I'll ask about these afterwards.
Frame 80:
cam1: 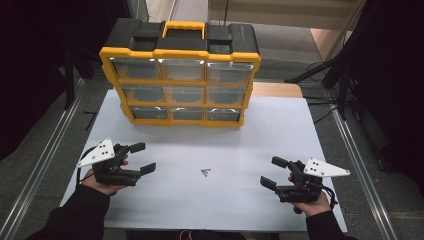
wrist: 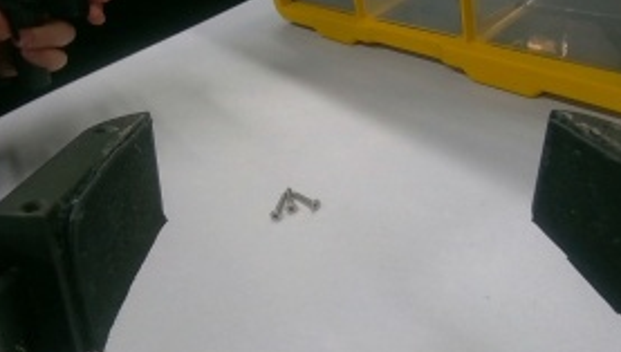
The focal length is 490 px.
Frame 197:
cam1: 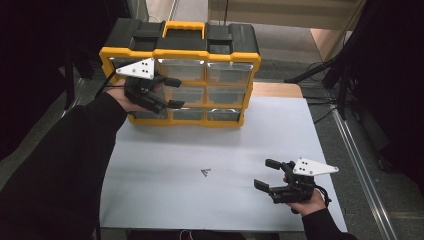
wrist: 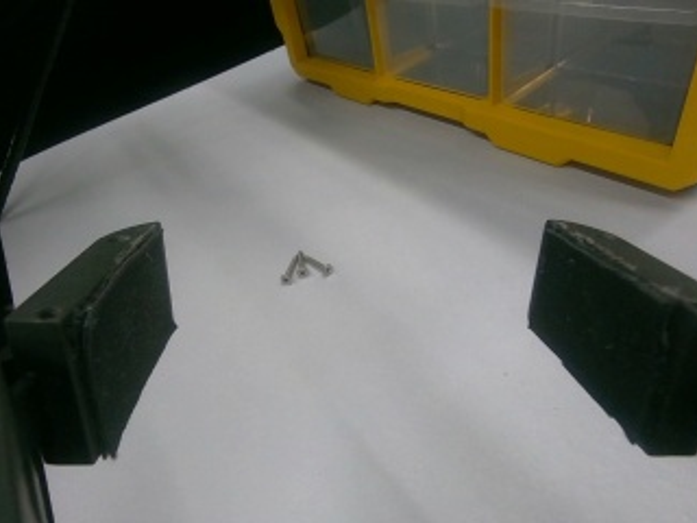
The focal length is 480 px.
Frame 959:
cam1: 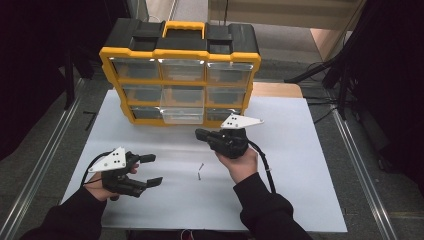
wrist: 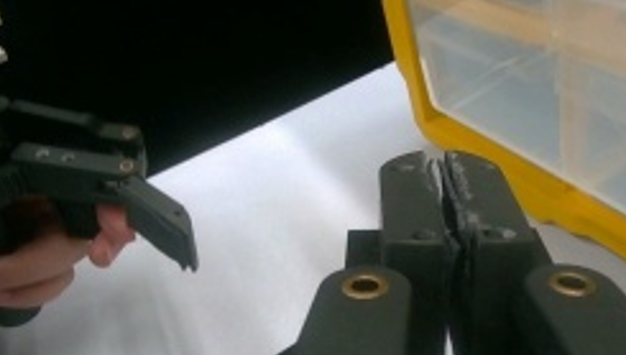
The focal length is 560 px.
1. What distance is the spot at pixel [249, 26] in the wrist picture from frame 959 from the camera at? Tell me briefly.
Somewhere near 60.6 centimeters.
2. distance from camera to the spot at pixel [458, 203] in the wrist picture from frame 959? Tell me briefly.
About 9.3 centimeters from the camera.
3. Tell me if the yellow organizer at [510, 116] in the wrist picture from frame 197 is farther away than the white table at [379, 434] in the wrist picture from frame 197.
Yes
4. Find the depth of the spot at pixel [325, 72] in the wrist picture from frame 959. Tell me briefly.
63.8 centimeters or so.
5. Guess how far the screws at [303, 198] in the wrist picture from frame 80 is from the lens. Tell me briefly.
Estimated at 30.7 centimeters.
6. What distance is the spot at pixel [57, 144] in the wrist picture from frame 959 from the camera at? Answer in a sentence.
I'd estimate 24.8 centimeters.
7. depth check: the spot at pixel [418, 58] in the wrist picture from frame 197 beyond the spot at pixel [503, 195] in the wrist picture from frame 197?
Yes
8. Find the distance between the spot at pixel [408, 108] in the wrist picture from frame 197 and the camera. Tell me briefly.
Depth: 42.0 centimeters.
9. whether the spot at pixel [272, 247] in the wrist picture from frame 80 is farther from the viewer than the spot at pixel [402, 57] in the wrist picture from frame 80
No
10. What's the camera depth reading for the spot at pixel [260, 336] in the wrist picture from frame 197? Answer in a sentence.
I'd say 25.0 centimeters.
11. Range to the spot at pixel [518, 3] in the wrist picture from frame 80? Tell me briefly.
30.9 centimeters, roughly.
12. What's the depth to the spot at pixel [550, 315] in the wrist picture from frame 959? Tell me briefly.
Around 6.5 centimeters.
